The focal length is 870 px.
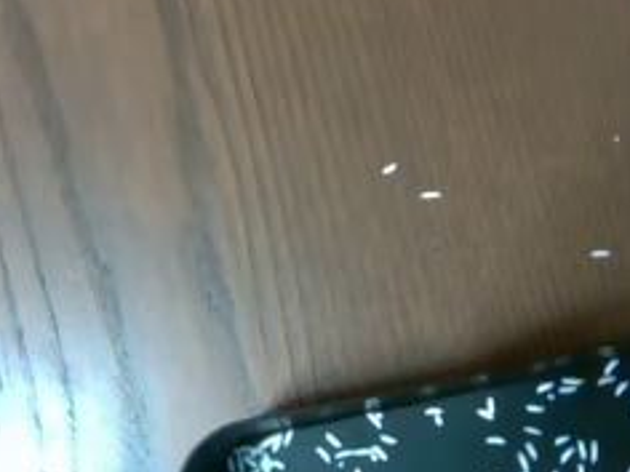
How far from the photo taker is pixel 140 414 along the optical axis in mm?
330

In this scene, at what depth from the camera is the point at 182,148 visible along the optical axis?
342 millimetres

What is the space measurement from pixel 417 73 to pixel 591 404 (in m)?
0.14

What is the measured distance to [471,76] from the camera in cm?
34.3

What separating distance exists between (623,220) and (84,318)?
0.21 m

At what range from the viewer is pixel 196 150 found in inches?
13.44

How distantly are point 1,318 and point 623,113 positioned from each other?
0.26m

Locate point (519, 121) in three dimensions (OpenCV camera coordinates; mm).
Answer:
(80, -45, 340)

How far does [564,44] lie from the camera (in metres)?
0.34

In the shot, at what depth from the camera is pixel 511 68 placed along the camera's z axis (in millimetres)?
343

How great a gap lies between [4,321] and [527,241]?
0.20 metres

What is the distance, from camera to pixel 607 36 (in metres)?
0.34

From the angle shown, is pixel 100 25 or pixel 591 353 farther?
pixel 100 25

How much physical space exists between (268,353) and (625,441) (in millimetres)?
132

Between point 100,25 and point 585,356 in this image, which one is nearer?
point 585,356

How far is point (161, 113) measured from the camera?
0.34 meters

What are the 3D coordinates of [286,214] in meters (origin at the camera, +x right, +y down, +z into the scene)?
(-0.011, -0.009, 0.338)

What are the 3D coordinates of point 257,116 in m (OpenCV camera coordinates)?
(-0.023, -0.048, 0.343)

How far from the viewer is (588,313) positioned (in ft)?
1.08

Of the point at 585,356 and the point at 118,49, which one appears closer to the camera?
the point at 585,356

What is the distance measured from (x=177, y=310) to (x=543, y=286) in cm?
13.8
